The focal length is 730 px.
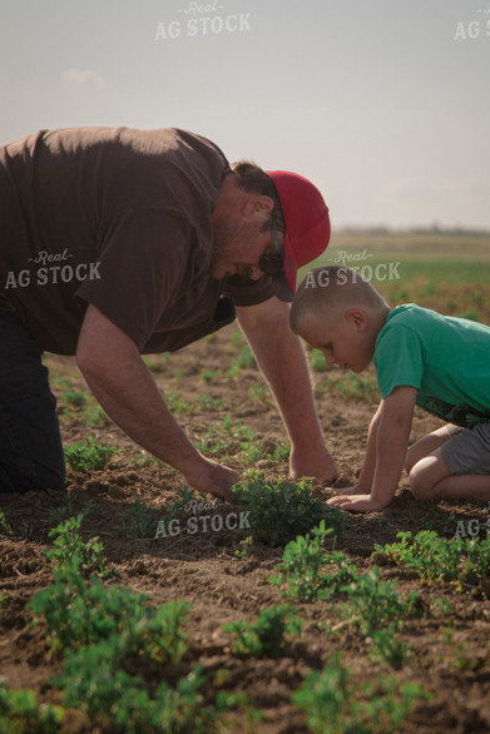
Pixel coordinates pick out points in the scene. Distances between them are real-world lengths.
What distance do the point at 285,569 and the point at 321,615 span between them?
0.34m

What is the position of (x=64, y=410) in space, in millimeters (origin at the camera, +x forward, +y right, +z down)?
(7086, -1755, 419)

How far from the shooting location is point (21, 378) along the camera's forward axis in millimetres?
4520

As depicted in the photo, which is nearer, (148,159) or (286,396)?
(148,159)

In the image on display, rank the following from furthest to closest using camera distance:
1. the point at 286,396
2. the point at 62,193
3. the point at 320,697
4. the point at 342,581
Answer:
the point at 286,396
the point at 62,193
the point at 342,581
the point at 320,697

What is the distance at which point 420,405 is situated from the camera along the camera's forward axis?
15.8 feet

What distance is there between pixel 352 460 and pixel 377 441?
1.32m

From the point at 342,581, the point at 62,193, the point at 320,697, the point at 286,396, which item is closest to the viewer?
the point at 320,697

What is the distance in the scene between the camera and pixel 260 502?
382 centimetres

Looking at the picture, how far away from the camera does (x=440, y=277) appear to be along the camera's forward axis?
2778 cm

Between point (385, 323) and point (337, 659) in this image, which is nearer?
point (337, 659)

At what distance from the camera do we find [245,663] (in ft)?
8.66

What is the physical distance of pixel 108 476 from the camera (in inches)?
199

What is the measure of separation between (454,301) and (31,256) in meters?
13.8

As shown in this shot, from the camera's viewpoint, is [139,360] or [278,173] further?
[278,173]

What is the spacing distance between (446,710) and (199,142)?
3.14 metres

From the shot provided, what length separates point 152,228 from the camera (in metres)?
3.60

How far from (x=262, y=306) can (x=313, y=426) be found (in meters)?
0.91

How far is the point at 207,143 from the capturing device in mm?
4208

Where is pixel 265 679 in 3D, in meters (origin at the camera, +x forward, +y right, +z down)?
(2.54, 0.07, 1.09)

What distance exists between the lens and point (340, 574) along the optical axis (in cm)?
316

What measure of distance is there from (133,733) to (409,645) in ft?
3.57

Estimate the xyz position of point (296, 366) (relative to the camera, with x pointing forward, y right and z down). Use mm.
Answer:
(5145, 363, -5)
